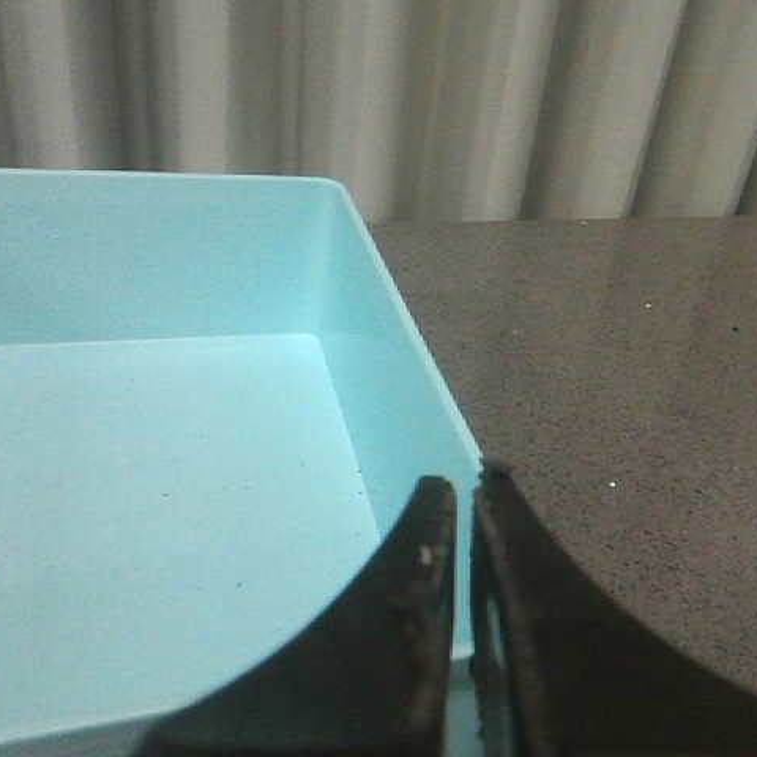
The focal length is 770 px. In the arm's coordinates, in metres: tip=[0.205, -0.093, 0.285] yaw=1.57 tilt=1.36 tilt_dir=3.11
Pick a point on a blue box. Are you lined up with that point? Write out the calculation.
Blue box: pixel (401, 316)
Going straight down, the gripper lands: below the picture
Error right in the picture ≈ -0.010 m
Error up in the picture ≈ 0.189 m
Picture right, in the arm's axes = (cos(yaw), sin(yaw)) = (cos(1.57), sin(1.57)) = (0.001, 1.000)
Picture up, in the arm's axes = (-sin(yaw), cos(yaw)) = (-1.000, 0.001)
Move = error right * picture right + error up * picture up = -0.010 * (0.001, 1.000) + 0.189 * (-1.000, 0.001) = (-0.189, -0.010) m
New position = tip + move = (0.205, -0.093) + (-0.189, -0.010) = (0.016, -0.103) m
Distance to move = sqrt((-0.189)^2 + (-0.010)^2) = 0.189 m
Lined up (within 0.02 m)? 0.189 >= 0.02, so no
